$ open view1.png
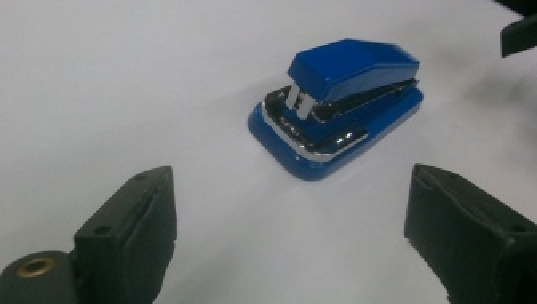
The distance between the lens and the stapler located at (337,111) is twenty centimetres.
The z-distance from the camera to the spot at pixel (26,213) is fourteen centimetres.
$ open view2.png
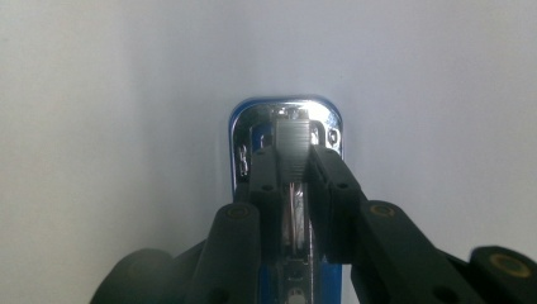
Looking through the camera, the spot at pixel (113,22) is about fourteen centimetres away.
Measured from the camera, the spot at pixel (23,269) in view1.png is six centimetres away.
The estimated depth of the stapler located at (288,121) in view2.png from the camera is ten centimetres.
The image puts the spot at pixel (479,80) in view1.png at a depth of thirty-two centimetres.
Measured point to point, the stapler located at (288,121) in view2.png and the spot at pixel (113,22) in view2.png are eleven centimetres apart.
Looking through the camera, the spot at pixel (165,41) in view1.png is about twenty-four centimetres away.
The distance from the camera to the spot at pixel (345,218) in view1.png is eighteen centimetres.
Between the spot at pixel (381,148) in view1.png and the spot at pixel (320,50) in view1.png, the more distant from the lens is the spot at pixel (381,148) in view1.png.
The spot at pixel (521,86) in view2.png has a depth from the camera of fourteen centimetres.
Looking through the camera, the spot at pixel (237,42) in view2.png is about fourteen centimetres away.
